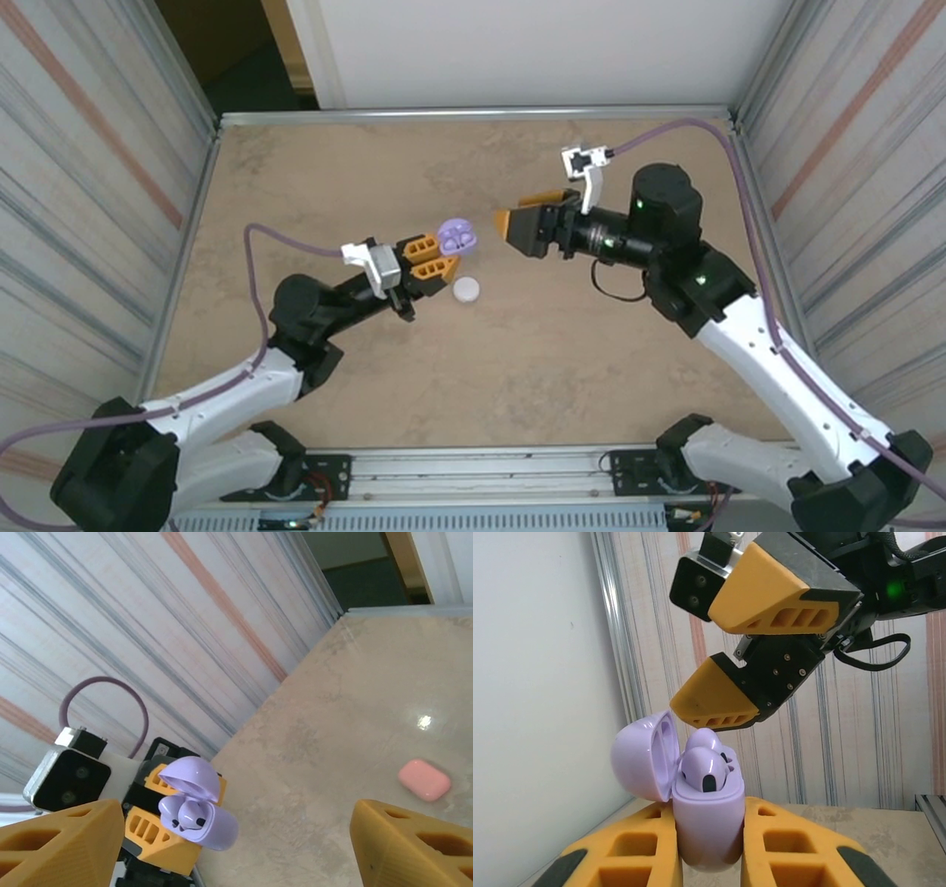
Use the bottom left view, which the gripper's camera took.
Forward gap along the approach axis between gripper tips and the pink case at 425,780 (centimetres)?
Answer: Still 23.8 cm.
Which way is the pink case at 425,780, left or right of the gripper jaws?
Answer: Confirmed: right.
